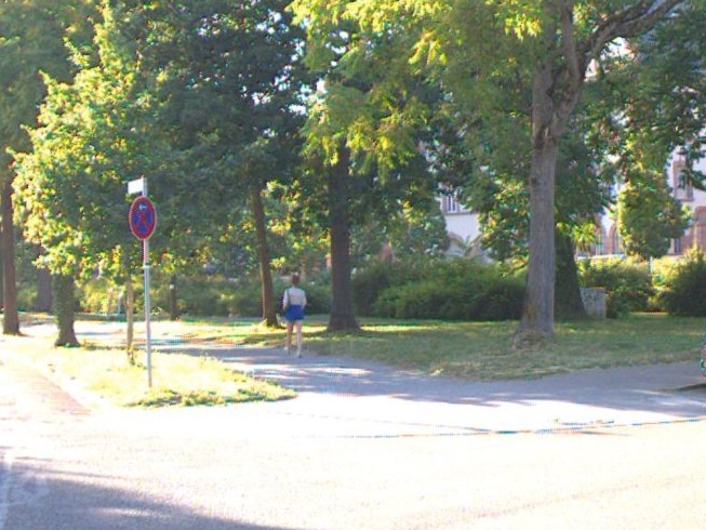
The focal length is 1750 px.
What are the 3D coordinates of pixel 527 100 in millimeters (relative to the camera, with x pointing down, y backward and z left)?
(-3207, -35587, -3552)

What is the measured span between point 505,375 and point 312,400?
3269mm

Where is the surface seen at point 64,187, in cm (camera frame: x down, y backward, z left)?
(-134, -3205, 524)

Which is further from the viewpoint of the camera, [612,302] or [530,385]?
[612,302]

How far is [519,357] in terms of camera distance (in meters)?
28.0

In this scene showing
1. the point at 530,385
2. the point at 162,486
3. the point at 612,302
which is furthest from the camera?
the point at 612,302

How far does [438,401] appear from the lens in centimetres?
2245

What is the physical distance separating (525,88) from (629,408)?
15746 mm

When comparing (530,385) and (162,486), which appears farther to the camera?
(530,385)

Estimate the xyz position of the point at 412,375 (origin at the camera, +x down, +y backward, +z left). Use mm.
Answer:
(1639, -27072, -926)

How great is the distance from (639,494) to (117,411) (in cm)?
1247

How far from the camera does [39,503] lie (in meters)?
12.2

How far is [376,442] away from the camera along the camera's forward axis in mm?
17088

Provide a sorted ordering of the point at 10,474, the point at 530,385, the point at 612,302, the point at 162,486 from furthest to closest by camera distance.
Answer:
the point at 612,302
the point at 530,385
the point at 10,474
the point at 162,486

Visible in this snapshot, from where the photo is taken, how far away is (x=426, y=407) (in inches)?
856

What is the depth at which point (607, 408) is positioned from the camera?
2059 cm

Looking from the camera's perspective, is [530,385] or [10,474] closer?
[10,474]

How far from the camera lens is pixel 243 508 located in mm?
11658

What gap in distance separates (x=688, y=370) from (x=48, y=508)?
48.5 ft

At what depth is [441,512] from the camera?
1124cm

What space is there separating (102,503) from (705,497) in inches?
164

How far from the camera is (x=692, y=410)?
2042 centimetres

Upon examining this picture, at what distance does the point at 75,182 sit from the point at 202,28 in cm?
1592
